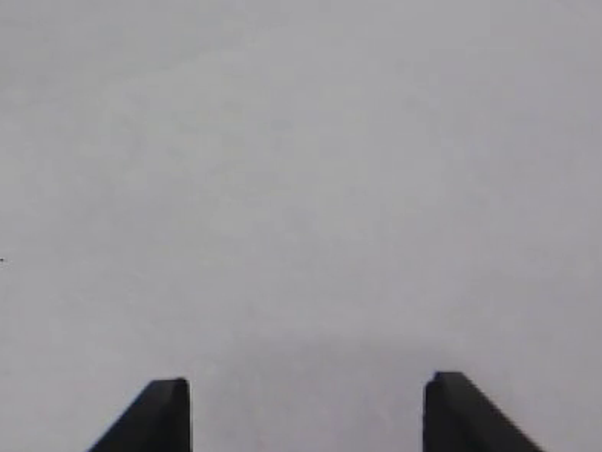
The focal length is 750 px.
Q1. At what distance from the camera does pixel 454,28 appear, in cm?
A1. Approx. 35.7 centimetres

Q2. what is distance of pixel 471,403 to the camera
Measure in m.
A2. Approx. 0.106 metres

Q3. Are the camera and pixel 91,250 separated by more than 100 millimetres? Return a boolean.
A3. True

